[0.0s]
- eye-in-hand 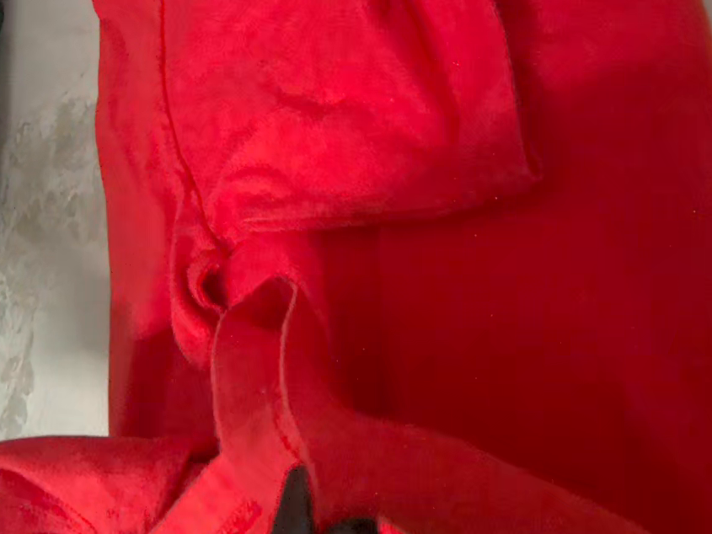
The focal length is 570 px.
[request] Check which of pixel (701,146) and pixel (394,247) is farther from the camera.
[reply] Pixel (394,247)
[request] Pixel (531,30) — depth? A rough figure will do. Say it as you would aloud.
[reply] Six inches
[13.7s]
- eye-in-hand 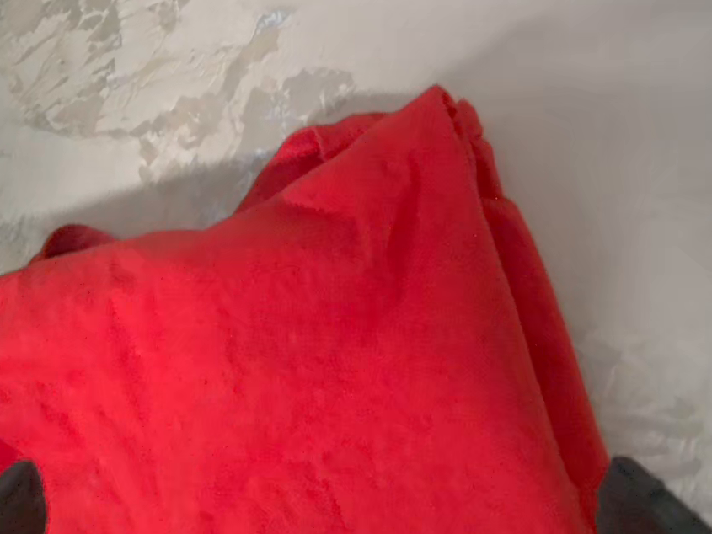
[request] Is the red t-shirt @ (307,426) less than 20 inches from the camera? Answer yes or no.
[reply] Yes
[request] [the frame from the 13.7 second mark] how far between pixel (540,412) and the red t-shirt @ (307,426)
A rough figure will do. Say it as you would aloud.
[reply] Three inches
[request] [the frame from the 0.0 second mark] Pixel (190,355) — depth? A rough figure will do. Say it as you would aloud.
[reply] Ten inches
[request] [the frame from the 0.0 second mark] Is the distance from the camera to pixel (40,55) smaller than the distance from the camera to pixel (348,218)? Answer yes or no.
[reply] No
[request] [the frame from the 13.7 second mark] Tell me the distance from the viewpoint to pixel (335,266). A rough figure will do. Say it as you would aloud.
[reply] Seven inches
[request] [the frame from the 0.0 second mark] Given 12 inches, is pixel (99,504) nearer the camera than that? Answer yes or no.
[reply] Yes
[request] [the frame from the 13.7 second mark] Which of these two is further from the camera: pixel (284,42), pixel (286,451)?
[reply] Pixel (284,42)
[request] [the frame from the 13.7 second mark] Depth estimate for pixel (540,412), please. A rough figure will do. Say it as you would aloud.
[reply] Seven inches
